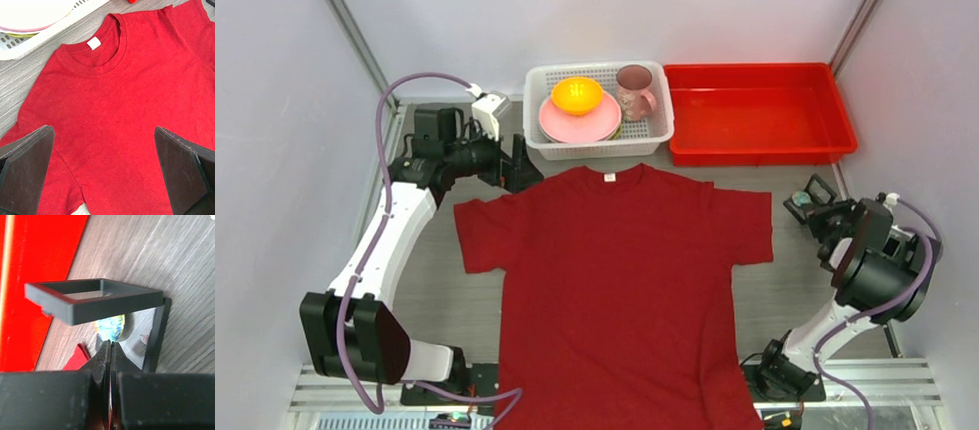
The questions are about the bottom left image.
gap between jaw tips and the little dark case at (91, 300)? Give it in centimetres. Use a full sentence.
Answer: The little dark case at (91, 300) lies roughly 7 centimetres from the fingertips.
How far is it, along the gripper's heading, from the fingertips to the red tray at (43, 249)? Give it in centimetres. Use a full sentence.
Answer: Depth-wise, along the approach, the red tray at (43, 249) lies in front of the fingers by 9 centimetres.
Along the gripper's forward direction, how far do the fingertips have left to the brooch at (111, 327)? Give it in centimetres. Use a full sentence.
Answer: The approach-axis offset between the TCP and the brooch at (111, 327) is 2 centimetres.
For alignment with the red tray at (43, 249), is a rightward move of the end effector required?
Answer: No
